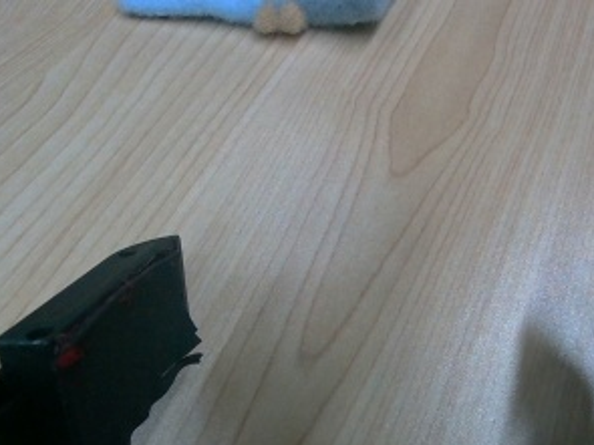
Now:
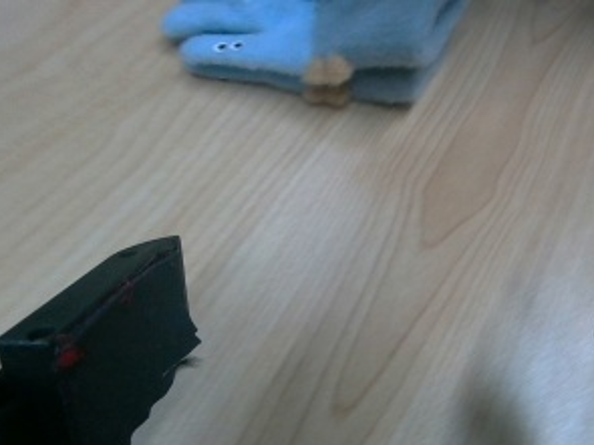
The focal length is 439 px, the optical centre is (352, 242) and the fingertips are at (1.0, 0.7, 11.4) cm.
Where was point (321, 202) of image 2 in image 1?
[277, 137]
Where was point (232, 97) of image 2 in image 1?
[174, 33]
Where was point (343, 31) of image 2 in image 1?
out of view
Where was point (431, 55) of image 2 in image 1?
out of view
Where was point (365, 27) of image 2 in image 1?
out of view
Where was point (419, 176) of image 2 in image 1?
[385, 101]
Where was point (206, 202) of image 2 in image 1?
[149, 147]
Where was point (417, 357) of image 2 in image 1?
[391, 294]
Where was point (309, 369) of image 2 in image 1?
[271, 317]
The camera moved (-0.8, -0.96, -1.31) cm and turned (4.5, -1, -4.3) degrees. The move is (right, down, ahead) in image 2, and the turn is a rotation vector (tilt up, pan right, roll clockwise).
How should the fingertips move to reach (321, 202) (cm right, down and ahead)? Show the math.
Same point in image 1: (277, 137)
Lens distortion: small
Without the rotation = (277, 137) rotated by (-4.5, 1, 4.3) degrees = (293, 168)
Shift in y = 168 - 202 = -34 px
Pixels from centre = 168 - 242 = -74 px
Depth = (focal length * move down - pixels from centre * move ahead) / shift = (439 * (-0.96) - (-74) * (-1.31)) / (-34) = (-421.44 - 96.94) / (-34) = -518.38 / (-34) = 15.2 cm
Right of the camera = (x - centre x) * depth / focal length = (321 - 352) * 15.2 / 439 = -1.1 cm
Down from the camera = (y - centre y) * depth / focal length = (202 - 242) * 15.2 / 439 = -1.4 cm
From the fingertips = (right, down, depth) - fingertips = (-1.1, -1.4, 15.2) - (1.0, 0.7, 11.4) = (-2.1, -2.1, 3.8) cm
Between the fingers? no
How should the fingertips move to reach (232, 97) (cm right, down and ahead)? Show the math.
Same point in image 1: (174, 33)
Lens distortion: small
Without the rotation = (174, 33) rotated by (-4.5, 1, 4.3) degrees = (203, 63)
Shift in y = 63 - 97 = -34 px
Pixels from centre = 63 - 242 = -179 px
Depth = (focal length * move down - pixels from centre * move ahead) / shift = (439 * (-0.96) - (-179) * (-1.31)) / (-34) = (-421.44 - 234.49) / (-34) = -655.93 / (-34) = 19.3 cm
Right of the camera = (x - centre x) * depth / focal length = (232 - 352) * 19.3 / 439 = -5.3 cm
Down from the camera = (y - centre y) * depth / focal length = (97 - 242) * 19.3 / 439 = -6.4 cm
From the fingertips = (right, down, depth) - fingertips = (-5.3, -6.4, 19.3) - (1.0, 0.7, 11.4) = (-6.3, -7.1, 7.9) cm
Between the fingers? no
